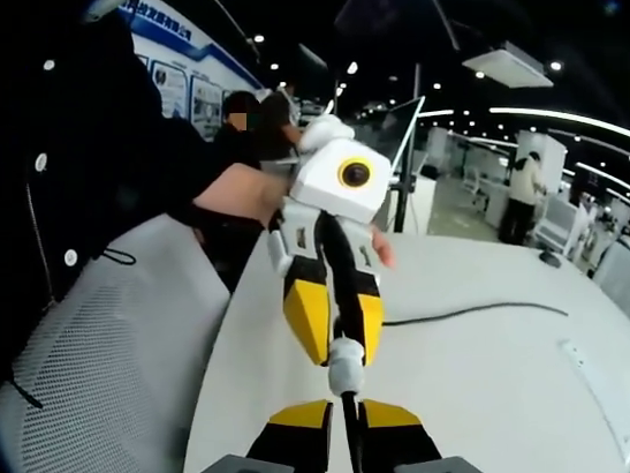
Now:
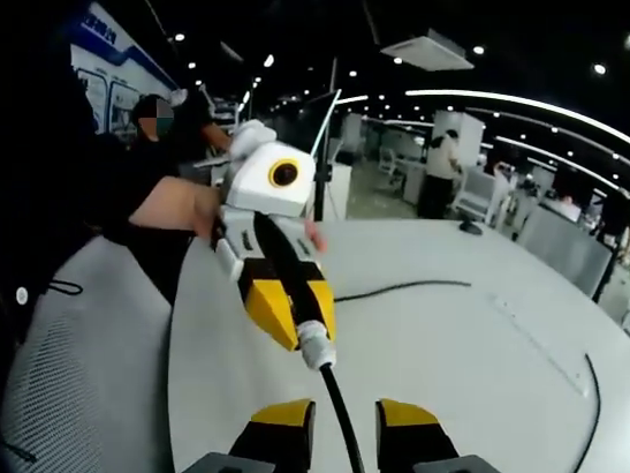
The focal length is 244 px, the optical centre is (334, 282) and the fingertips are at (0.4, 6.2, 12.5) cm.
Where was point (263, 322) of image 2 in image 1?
[296, 327]
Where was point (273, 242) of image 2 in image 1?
[333, 246]
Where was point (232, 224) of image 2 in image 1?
[291, 218]
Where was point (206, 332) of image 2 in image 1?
[259, 325]
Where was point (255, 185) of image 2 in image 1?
[322, 181]
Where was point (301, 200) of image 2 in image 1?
[372, 205]
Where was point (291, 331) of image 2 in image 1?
[323, 345]
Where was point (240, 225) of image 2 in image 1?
[300, 221]
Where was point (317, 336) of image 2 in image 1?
[348, 358]
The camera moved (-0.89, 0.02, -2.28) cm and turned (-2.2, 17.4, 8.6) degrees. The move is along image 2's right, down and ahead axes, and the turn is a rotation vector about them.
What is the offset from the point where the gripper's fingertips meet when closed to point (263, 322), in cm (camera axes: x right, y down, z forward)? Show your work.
Match in image 1: (296, 327)
Lens distortion: too large to triangulate
Estimated depth: about 15.5 cm
Right of the camera: about -4.7 cm
Down from the camera: about 2.6 cm
From the fingertips = (right, down, depth) - fingertips = (-4.7, 2.6, 15.5) - (0.4, 6.2, 12.5) = (-5.1, -3.6, 3.0) cm
Between the fingers? no
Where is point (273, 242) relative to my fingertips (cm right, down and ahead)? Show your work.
Match in image 1: (333, 246)
Lens distortion: too large to triangulate
Estimated depth: about 19.4 cm
Right of the camera: about -5.0 cm
Down from the camera: about -3.3 cm
From the fingertips = (right, down, depth) - fingertips = (-5.0, -3.3, 19.4) - (0.4, 6.2, 12.5) = (-5.4, -9.5, 6.9) cm
Between the fingers? no
